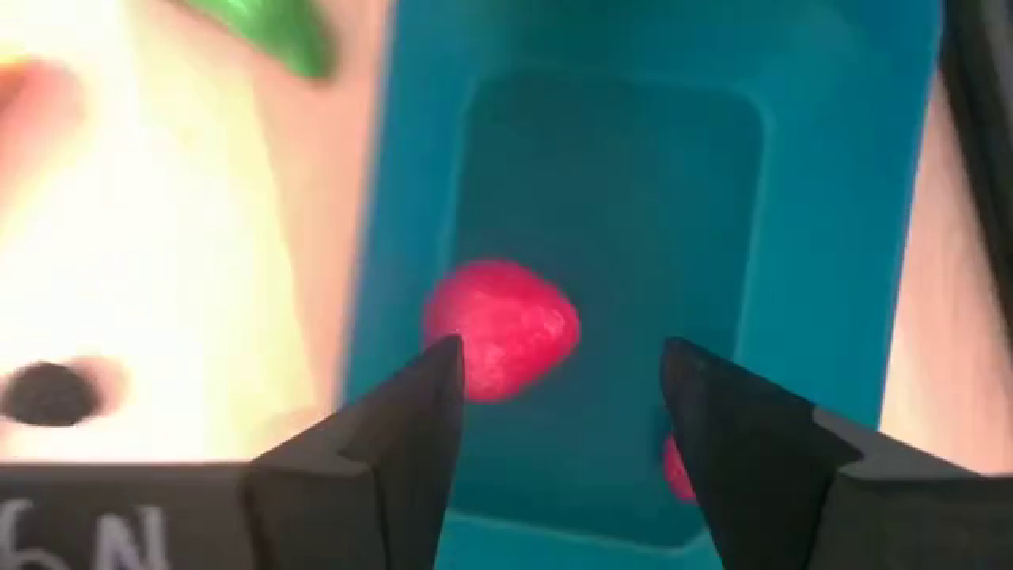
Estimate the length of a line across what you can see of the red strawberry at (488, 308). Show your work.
True size ≈ 4.1 cm
Opposite edges: (458, 268), (539, 377)
Size in pixels = √((539 - 458)² + (377 - 268)²) = 136 px
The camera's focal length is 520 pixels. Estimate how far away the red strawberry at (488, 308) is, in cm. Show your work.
Distance = focal length · true size / size in pixels = 520 · 4.1 / 136 = 15.7 cm
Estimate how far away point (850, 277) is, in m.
0.139
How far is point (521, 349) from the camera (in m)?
0.150
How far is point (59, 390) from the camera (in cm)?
18.8
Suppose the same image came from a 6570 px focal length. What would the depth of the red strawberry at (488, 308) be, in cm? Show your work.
Distance = focal length · true size / size in pixels = 6570 · 4.1 / 136 = 198.1 cm
